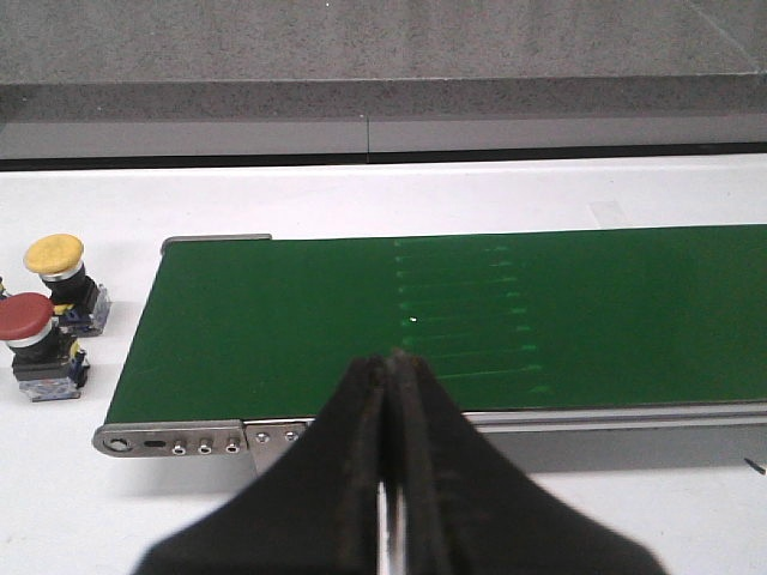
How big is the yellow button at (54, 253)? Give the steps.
True size ≈ 3.7 cm
Edge pixels: (25, 253), (80, 253)
Size in the image = 80 − 25 = 55 px
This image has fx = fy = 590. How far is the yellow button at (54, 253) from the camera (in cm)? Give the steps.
Depth = focal length × true size / size in the image = 590 × 3.7 / 55 = 39.7 cm
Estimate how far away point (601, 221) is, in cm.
55.6
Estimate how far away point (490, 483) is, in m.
0.072
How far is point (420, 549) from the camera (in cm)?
6.9
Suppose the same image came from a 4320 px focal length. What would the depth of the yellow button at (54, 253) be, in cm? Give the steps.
Depth = focal length × true size / size in the image = 4320 × 3.7 / 55 = 290.6 cm
